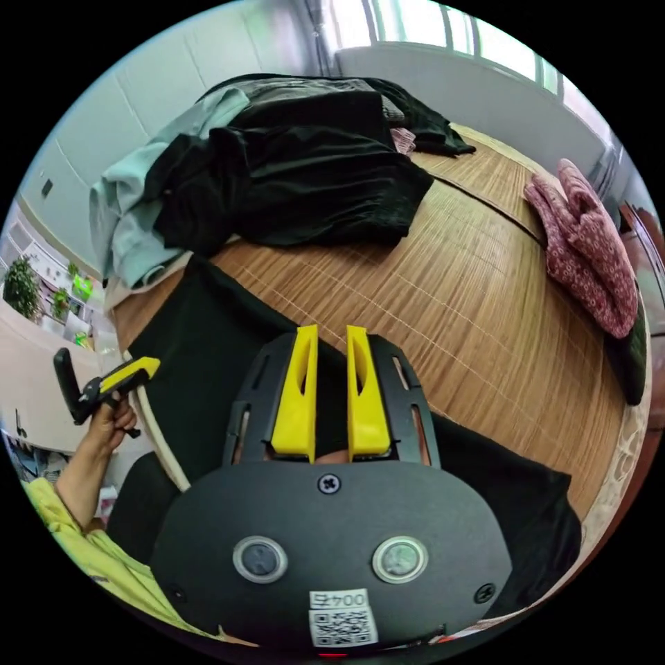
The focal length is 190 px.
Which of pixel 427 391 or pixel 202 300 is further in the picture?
pixel 202 300

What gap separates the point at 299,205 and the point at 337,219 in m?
0.06

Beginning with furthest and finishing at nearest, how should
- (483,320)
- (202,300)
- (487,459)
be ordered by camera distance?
(202,300)
(483,320)
(487,459)

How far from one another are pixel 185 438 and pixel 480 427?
0.32 m

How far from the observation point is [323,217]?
231 millimetres

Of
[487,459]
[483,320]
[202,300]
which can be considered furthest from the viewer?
[202,300]

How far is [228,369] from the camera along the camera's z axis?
0.19 m

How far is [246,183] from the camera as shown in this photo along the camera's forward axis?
21.4 cm

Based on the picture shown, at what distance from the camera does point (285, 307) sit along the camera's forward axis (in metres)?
0.22

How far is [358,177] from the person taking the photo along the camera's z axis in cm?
21.2

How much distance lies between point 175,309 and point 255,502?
0.982 feet

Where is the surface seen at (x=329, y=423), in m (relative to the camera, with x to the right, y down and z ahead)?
(-0.002, 0.078, 0.161)

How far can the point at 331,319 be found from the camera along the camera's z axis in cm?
20.4

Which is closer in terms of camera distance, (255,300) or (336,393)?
(336,393)

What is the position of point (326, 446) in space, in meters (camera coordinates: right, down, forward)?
(-0.004, 0.097, 0.154)

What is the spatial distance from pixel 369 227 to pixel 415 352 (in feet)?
0.49

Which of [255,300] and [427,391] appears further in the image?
[255,300]

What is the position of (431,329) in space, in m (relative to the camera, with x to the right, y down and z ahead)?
(0.104, -0.006, 0.184)

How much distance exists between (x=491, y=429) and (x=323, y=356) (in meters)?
0.19

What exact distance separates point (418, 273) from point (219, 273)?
252 mm

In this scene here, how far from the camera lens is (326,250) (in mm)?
236

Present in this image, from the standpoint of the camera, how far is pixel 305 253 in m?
0.24

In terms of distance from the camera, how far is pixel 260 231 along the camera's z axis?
253 millimetres
